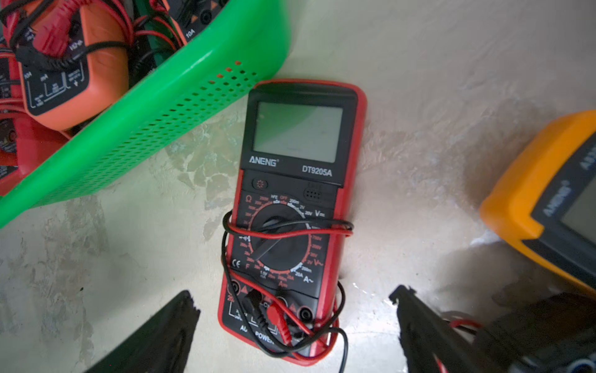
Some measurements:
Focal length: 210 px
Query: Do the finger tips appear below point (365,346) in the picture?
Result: no
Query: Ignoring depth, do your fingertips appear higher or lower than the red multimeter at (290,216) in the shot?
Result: lower
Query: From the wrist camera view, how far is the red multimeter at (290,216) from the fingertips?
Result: ~6.2 centimetres
